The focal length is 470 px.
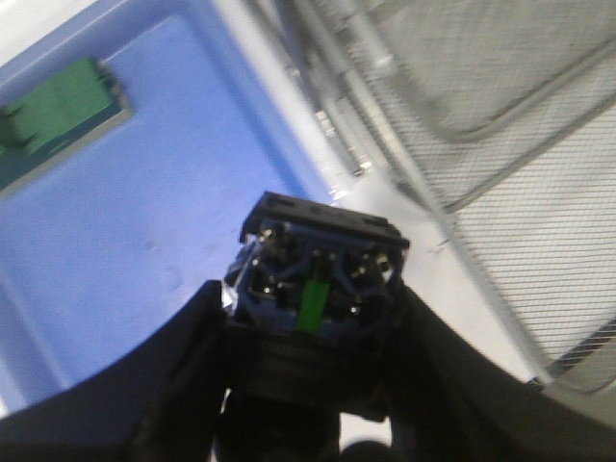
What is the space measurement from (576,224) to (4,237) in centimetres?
42.6

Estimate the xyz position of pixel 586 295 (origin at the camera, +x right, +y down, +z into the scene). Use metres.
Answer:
(0.198, 0.061, 0.338)

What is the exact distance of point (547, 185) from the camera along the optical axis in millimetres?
346

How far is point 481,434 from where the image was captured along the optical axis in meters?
0.07

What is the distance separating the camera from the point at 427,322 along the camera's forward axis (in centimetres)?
10.1

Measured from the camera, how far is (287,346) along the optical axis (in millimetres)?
108

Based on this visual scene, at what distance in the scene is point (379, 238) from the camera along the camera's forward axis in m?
0.11

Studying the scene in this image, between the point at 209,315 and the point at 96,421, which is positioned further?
the point at 209,315

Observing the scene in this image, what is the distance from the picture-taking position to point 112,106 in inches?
13.52

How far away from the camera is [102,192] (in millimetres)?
364

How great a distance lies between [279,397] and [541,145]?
312 millimetres

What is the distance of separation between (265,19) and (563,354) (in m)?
0.32

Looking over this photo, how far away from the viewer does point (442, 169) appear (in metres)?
0.35

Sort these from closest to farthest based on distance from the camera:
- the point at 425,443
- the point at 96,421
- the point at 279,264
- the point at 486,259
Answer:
the point at 96,421 → the point at 425,443 → the point at 279,264 → the point at 486,259

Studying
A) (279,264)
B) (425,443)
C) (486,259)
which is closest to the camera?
(425,443)

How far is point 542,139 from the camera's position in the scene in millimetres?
350

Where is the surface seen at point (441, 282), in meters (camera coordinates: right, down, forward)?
(0.097, 0.054, 0.348)

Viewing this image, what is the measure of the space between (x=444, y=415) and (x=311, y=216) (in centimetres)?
5.1

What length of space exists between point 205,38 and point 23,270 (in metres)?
0.22

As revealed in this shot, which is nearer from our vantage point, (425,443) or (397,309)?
(425,443)

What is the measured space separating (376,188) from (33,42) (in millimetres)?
282

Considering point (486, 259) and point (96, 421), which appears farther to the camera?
point (486, 259)

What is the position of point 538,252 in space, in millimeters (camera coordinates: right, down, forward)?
(166, 31, 343)
